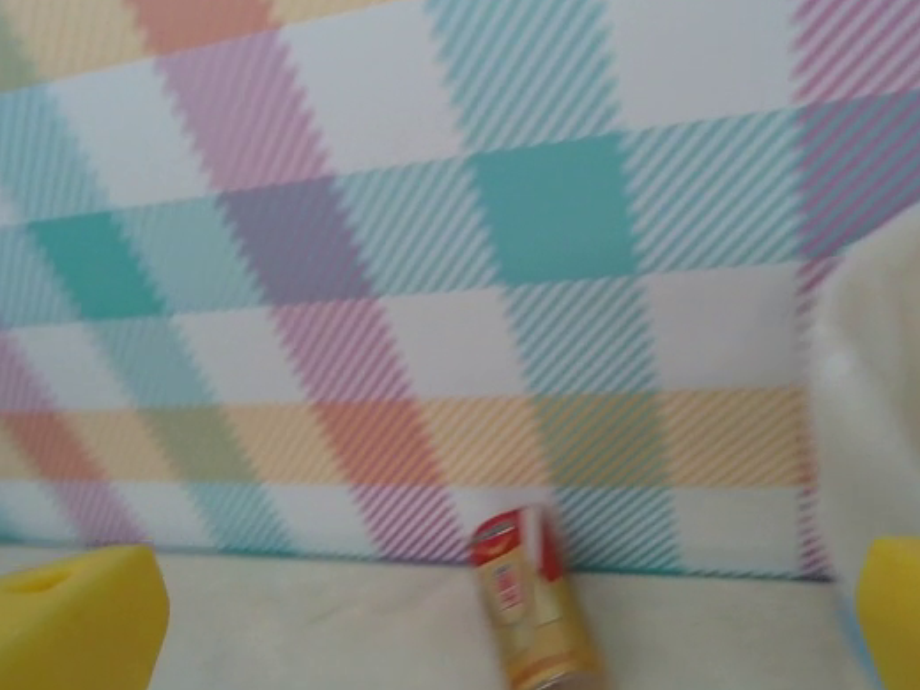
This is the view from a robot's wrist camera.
tool-frame planar gripper move to the red-labelled bottle at pixel (533, 613) (centimetres)	right by 2, down by 30
forward reach from fingertips to the red-labelled bottle at pixel (533, 613) (centimetres)	25
